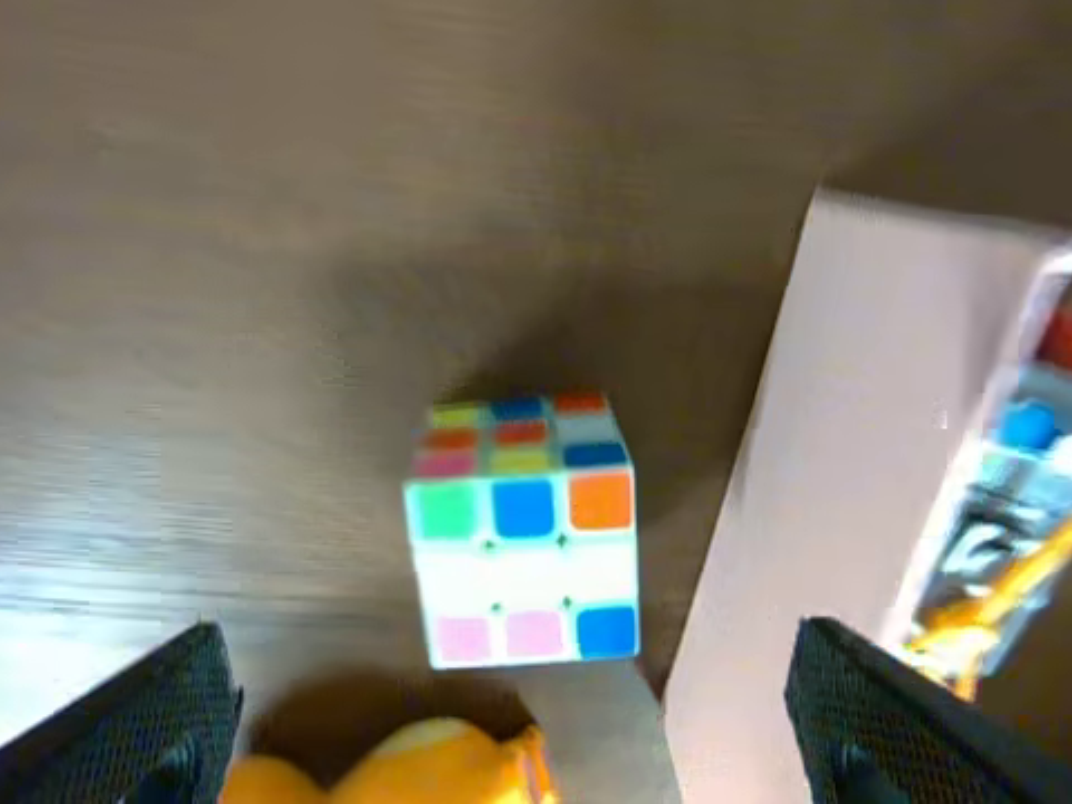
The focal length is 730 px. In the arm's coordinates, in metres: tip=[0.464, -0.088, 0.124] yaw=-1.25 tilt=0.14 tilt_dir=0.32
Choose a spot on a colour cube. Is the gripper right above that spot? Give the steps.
Colour cube: pixel (523, 537)
Where the gripper would land: (519, 377)
Gap right in the image ≈ 0.002 m
Gap up in the image ≈ -0.023 m
Image right, in the arm's axes = (cos(yaw), sin(yaw)) = (cos(-1.25), sin(-1.25)) = (0.315, -0.949)
Image up, in the arm's axes = (-sin(yaw), cos(yaw)) = (0.949, 0.315)
Move = gap right × image right + gap up × image up = 0.002 × (0.315, -0.949) + (-0.023) × (0.949, 0.315) = (-0.021, -0.009) m
Target = tip + move = (0.464, -0.088) + (-0.021, -0.009) = (0.443, -0.097) m
Distance to move = √((-0.021)² + (-0.009)²) = 0.023 m
Lined up (within 0.02 m)? 0.023 ≥ 0.02, so no
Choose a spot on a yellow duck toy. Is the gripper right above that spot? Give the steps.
Yellow duck toy: pixel (383, 769)
Where the gripper would land: (519, 377)
Gap right in the image ≈ -0.043 m
Gap up in the image ≈ -0.126 m
Image right, in the arm's axes = (cos(yaw), sin(yaw)) = (cos(-1.25), sin(-1.25)) = (0.315, -0.949)
Image up, in the arm's axes = (-sin(yaw), cos(yaw)) = (0.949, 0.315)
Move = gap right × image right + gap up × image up = -0.043 × (0.315, -0.949) + (-0.126) × (0.949, 0.315) = (-0.133, 0.001) m
Target = tip + move = (0.464, -0.088) + (-0.133, 0.001) = (0.331, -0.087) m
Distance to move = √((-0.133)² + 0.001²) = 0.133 m
Lined up (within 0.02 m)? 0.133 ≥ 0.02, so no
